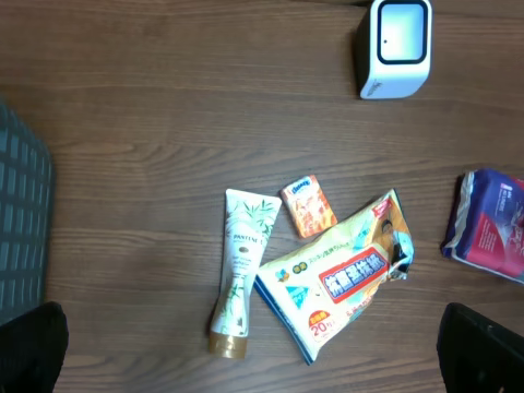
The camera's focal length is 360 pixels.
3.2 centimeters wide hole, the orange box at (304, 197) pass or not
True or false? false
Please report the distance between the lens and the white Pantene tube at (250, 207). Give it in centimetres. 48.1
